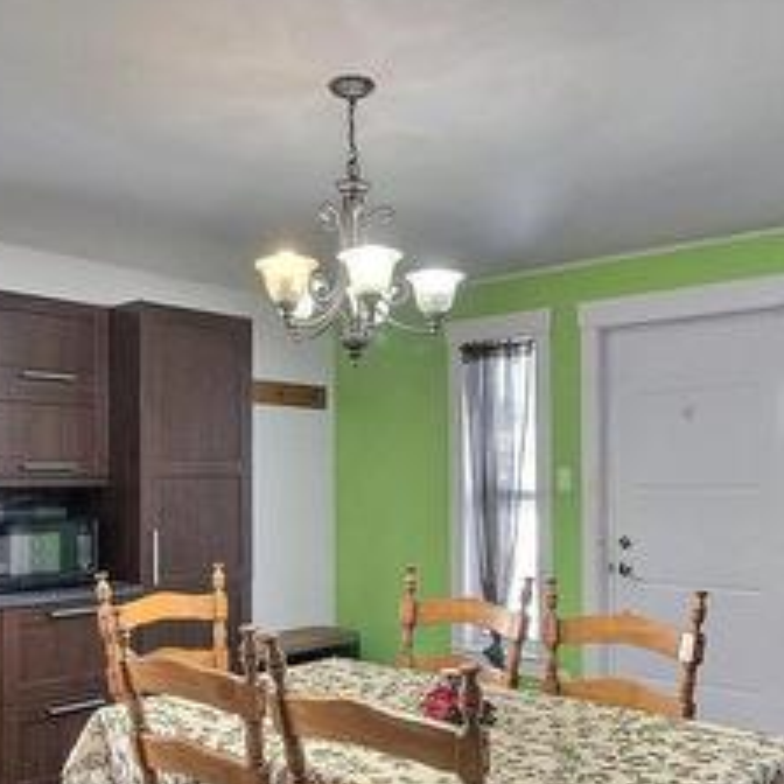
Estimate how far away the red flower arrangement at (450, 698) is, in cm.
216.7
